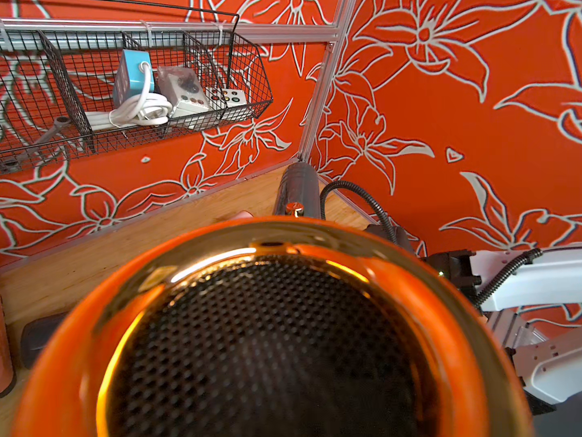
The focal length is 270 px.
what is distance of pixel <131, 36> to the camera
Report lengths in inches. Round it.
It's 18 in away.
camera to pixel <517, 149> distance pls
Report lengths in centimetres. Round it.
That's 63 cm.
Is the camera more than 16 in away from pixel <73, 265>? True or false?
true
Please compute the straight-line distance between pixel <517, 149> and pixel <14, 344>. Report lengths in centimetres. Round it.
That's roughly 104 cm.
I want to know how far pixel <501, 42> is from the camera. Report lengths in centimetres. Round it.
Estimated at 59 cm.
